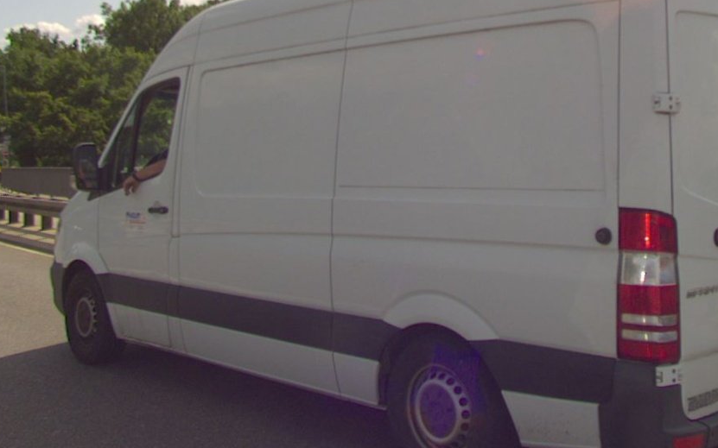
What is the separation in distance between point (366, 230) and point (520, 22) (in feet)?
4.21

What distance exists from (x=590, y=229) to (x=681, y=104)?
1.93ft

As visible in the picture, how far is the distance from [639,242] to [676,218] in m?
0.18

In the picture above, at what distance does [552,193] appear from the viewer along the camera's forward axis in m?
3.49

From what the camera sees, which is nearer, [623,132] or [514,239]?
[623,132]

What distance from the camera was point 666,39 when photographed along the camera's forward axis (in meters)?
3.14

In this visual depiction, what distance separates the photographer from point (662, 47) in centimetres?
316

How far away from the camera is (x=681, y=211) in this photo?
3063 millimetres

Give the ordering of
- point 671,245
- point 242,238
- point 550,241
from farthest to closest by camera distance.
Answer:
point 242,238 → point 550,241 → point 671,245

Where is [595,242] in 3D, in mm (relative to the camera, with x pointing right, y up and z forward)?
(932, -68, 3316)

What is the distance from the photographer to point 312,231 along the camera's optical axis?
15.0ft

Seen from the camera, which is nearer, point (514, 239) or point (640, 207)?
point (640, 207)

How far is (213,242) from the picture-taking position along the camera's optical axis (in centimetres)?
528

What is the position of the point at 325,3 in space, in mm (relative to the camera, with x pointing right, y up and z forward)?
(-175, 1182, 4678)

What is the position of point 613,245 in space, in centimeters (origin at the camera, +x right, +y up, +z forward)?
(98, -8, 325)

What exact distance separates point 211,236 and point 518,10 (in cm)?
248

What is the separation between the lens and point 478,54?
3.82 meters

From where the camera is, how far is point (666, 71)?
10.3 ft

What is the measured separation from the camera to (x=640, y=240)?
10.5ft

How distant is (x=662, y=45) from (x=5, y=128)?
209 feet

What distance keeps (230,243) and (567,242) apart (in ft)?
7.73

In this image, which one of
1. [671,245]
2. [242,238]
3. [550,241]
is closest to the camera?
[671,245]
